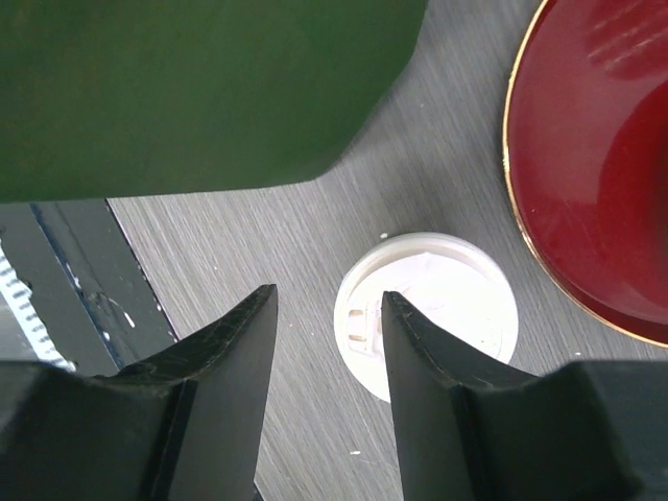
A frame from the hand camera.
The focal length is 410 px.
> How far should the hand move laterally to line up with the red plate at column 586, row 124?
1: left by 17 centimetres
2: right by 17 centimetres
2
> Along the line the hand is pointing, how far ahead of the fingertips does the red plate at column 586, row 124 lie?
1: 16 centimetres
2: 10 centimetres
1
